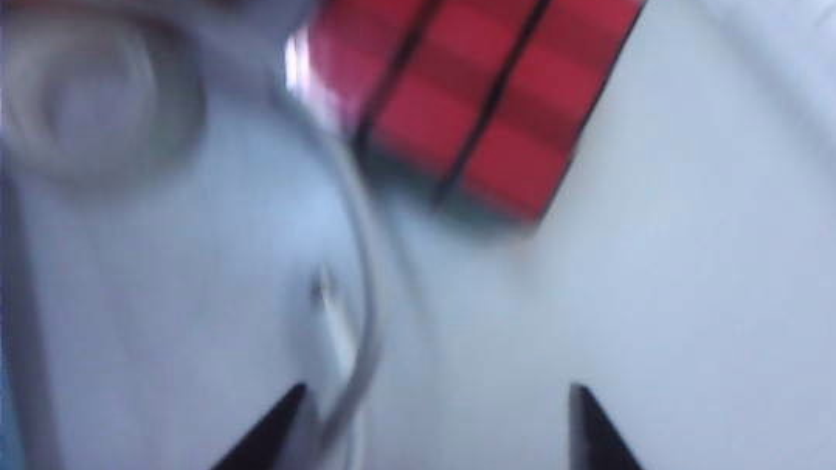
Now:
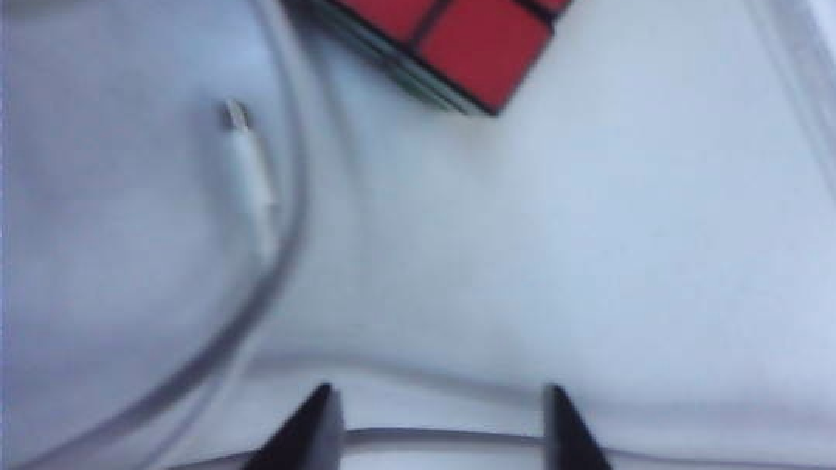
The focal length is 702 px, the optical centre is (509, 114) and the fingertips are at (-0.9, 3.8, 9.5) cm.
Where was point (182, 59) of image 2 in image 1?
[268, 227]
